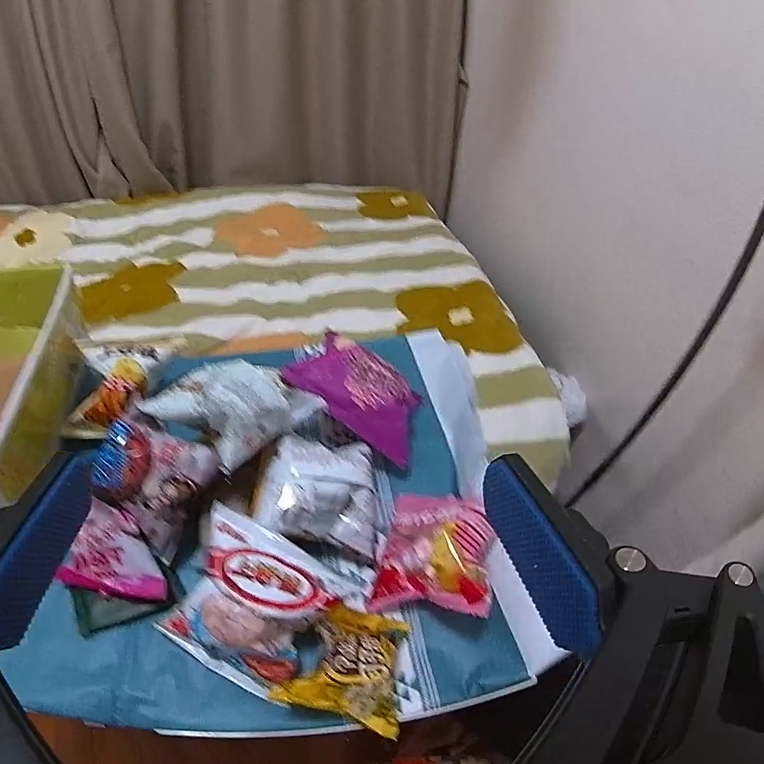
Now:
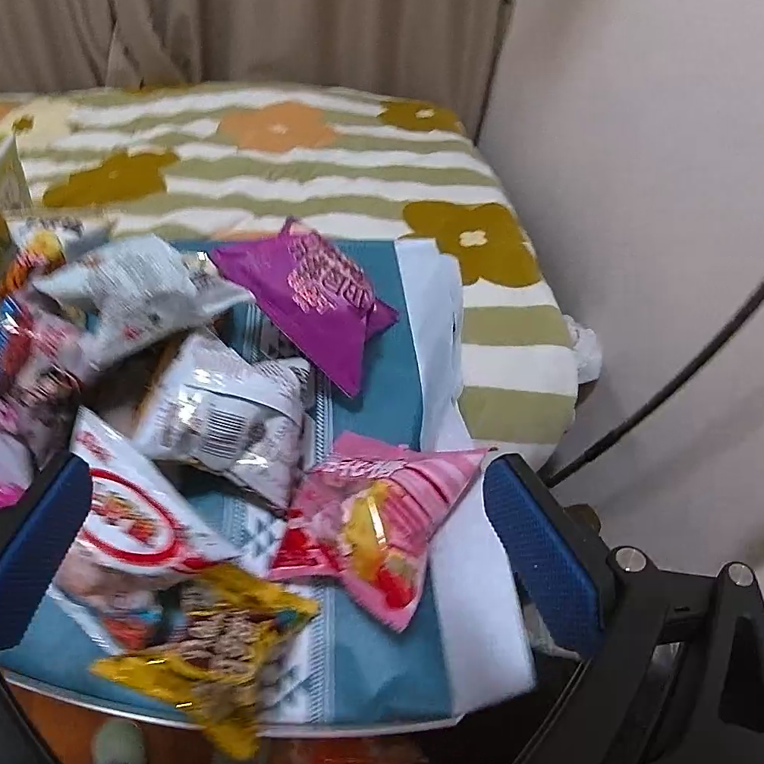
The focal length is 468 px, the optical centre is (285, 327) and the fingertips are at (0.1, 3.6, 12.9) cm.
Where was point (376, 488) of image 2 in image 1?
[448, 525]
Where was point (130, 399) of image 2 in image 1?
[237, 492]
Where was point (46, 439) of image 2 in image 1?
[167, 534]
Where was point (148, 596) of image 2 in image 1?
[289, 638]
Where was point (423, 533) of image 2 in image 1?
[482, 552]
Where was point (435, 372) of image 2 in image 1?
[461, 440]
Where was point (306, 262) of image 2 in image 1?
[357, 370]
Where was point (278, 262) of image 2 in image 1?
[336, 372]
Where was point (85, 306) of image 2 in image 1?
[193, 423]
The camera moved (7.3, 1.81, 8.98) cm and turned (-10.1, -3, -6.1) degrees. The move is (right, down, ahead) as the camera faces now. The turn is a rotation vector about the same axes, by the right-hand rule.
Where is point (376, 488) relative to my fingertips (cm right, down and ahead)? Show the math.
Match in image 1: (448, 525)
Lens distortion: too large to triangulate
Depth by eye ≈ 22.1 cm
Right of the camera ≈ 4.5 cm
Down from the camera ≈ 8.0 cm
From the fingertips = (right, down, depth) - fingertips = (4.5, 8.0, 22.1) - (0.1, 3.6, 12.9) = (4.4, 4.4, 9.2) cm
Between the fingers? no
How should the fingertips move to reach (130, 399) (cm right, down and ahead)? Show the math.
Match in image 1: (237, 492)
Lens distortion: small
With the camera's turn undone = (237, 492) rotated by (10.1, 3, 6.1) degrees = (251, 399)
Disparity in x = 251 - 130 = 121 px
Pixels from centre = 251 - 285 = -34 px
Depth = (focal length * move right - pixels from centre * move ahead) / disparity = (468 * 7.3 - (-34) * 8.98) / 121 = (3416.4 - (-305.32)) / 121 = 3721.72 / 121 = 30.8 cm
Right of the camera ≈ -10.7 cm
Down from the camera ≈ 4.9 cm
From the fingertips = (right, down, depth) - fingertips = (-10.7, 4.9, 30.8) - (0.1, 3.6, 12.9) = (-10.8, 1.3, 17.9) cm
Between the fingers? no
